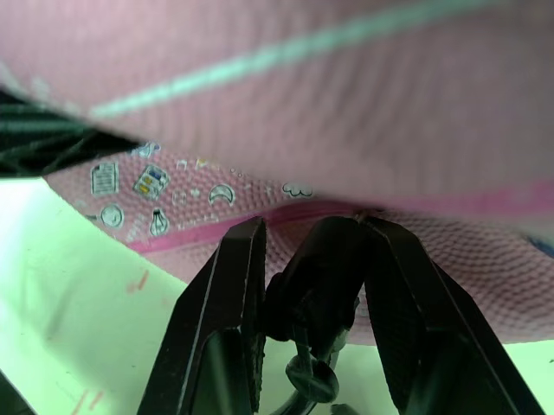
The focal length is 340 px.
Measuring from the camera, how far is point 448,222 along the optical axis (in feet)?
0.32

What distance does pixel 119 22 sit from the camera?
2.40 inches

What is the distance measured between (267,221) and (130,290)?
0.546 ft

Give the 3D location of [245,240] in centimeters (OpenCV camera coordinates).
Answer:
(-0.7, 0.8, 7.8)

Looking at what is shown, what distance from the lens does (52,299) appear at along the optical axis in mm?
255

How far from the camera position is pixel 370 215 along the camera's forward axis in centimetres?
9.5

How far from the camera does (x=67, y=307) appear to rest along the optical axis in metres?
0.25

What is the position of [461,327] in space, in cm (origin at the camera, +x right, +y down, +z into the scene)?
(3.3, 2.2, 6.0)

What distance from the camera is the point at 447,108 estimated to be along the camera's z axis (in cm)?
6.1

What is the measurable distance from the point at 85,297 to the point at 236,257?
0.22 meters

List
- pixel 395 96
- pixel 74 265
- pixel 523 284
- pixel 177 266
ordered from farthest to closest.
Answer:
pixel 74 265 > pixel 177 266 > pixel 523 284 > pixel 395 96

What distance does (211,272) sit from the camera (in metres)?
0.07

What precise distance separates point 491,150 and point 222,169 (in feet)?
0.24

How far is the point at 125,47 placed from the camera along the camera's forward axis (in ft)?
0.21

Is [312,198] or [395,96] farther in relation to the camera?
[312,198]

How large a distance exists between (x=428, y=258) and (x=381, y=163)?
23 millimetres

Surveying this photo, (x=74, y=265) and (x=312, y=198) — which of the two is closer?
(x=312, y=198)

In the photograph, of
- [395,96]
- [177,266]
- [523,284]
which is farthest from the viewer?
[177,266]

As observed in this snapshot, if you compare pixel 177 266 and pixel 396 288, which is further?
pixel 177 266

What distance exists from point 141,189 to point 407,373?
0.09 m

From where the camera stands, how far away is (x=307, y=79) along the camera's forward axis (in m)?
0.06

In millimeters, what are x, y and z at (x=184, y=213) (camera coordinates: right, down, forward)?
(-30, 3, 110)

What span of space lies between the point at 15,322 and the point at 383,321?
31.0 cm
